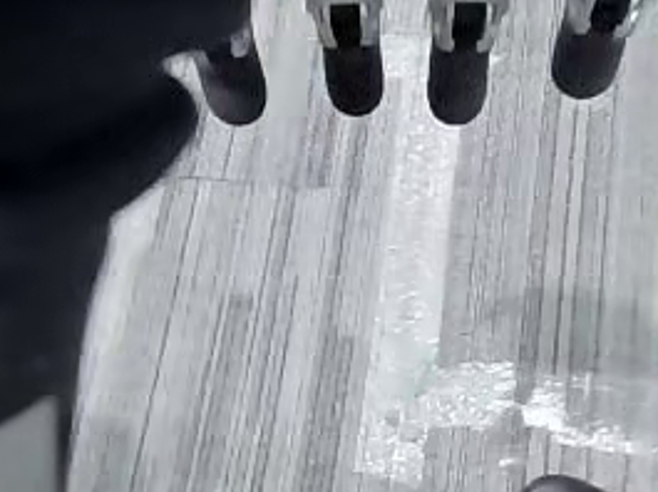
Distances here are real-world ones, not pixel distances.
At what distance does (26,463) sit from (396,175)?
614 millimetres

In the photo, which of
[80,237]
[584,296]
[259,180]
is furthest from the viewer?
[259,180]

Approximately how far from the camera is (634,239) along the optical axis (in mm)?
625

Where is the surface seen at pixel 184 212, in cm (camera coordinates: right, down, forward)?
(-13.5, -3.2, 73.7)

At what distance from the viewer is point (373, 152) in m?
0.694

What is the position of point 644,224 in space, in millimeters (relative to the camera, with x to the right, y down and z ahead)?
(255, -17, 626)

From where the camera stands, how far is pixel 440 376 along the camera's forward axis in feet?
2.106

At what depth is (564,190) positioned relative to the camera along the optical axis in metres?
0.645

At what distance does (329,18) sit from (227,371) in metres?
0.569

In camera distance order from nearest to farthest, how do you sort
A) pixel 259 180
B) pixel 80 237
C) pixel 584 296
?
pixel 80 237 → pixel 584 296 → pixel 259 180

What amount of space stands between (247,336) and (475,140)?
264 mm

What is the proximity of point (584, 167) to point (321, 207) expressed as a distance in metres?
0.229

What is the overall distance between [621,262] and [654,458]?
150 millimetres

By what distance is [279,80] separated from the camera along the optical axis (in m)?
0.734

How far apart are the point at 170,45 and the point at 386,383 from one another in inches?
23.75

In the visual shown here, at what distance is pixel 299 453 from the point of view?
0.661m

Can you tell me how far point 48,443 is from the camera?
0.085m

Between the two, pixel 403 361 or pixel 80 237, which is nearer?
pixel 80 237

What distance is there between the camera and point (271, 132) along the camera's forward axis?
72.7 centimetres

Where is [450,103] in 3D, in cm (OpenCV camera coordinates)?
(3.3, -3.8, 20.5)

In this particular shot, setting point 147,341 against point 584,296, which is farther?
point 147,341

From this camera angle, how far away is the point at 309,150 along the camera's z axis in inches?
28.03
